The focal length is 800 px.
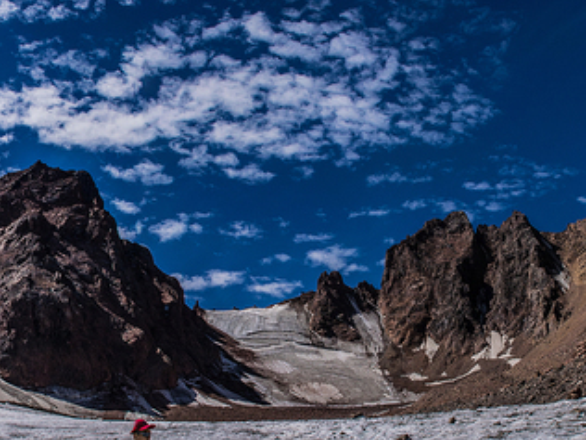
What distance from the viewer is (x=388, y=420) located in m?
28.8

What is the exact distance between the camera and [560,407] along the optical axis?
92.2 ft

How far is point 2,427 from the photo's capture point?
3362cm

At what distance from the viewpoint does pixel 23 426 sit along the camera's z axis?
114ft

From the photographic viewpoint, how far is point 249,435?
26.3 meters

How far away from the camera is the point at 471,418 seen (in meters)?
27.1

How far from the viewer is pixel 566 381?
43.8 m
